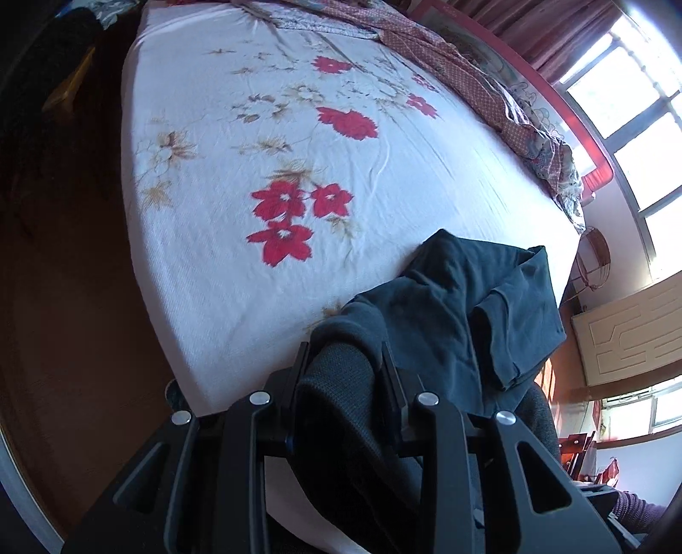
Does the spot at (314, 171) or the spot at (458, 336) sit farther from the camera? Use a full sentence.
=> Comparing the spot at (458, 336) and the spot at (314, 171), the more distant object is the spot at (314, 171).
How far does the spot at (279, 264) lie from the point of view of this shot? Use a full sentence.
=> The estimated depth of the spot at (279, 264) from the camera is 8.7 inches.
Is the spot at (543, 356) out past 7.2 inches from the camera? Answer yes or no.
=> yes
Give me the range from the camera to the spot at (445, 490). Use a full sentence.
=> The z-distance from the camera to the spot at (445, 490) is 1.6 inches.
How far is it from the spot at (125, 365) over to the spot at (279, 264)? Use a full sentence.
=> Taking depth into account, the spot at (125, 365) and the spot at (279, 264) are 25.0 inches apart.
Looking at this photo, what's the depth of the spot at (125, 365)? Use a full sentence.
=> The camera sees the spot at (125, 365) at a depth of 19.9 inches.
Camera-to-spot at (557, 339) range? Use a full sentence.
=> Along the camera's viewing axis, the spot at (557, 339) is 14.0 inches out.
